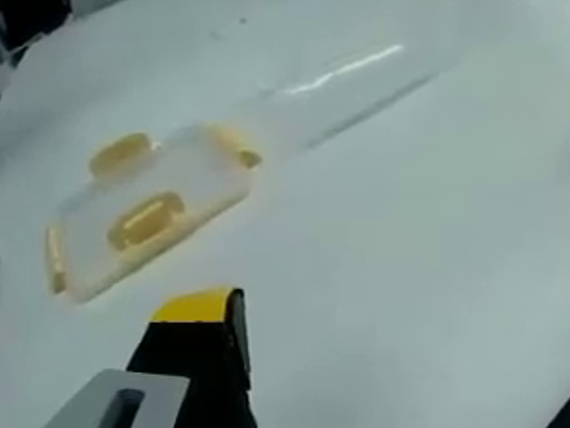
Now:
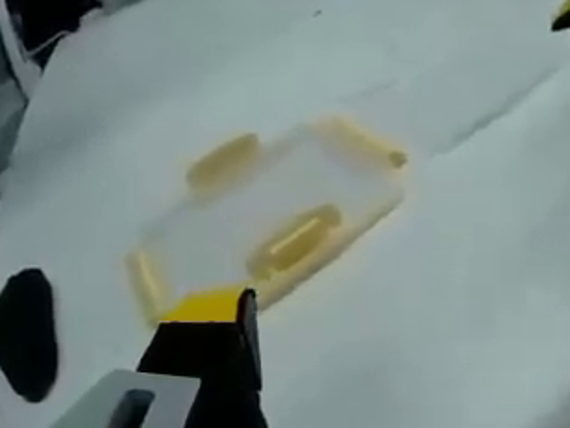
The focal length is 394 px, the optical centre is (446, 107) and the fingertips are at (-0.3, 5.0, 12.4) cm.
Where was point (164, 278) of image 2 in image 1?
[64, 247]
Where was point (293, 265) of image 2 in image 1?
[146, 240]
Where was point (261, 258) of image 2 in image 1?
[119, 231]
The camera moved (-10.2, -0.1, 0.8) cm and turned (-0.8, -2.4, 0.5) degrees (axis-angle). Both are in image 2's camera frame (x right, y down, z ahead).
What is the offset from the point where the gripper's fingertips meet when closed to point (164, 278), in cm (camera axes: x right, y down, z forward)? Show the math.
In image 1: (64, 247)
Lens distortion: too large to triangulate
Depth by eye: about 18.2 cm
Right of the camera: about -17.7 cm
Down from the camera: about 10.7 cm
From the fingertips = (right, down, depth) - fingertips = (-17.7, 10.7, 18.2) - (-0.3, 5.0, 12.4) = (-17.4, 5.7, 5.8) cm
Would closing now pinch that exact spot? no
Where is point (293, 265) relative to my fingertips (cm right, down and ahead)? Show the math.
In image 1: (146, 240)
Lens distortion: too large to triangulate
Depth by eye: about 18.6 cm
Right of the camera: about -8.1 cm
Down from the camera: about 8.4 cm
From the fingertips = (right, down, depth) - fingertips = (-8.1, 8.4, 18.6) - (-0.3, 5.0, 12.4) = (-7.8, 3.4, 6.2) cm
Would closing now pinch that exact spot? no
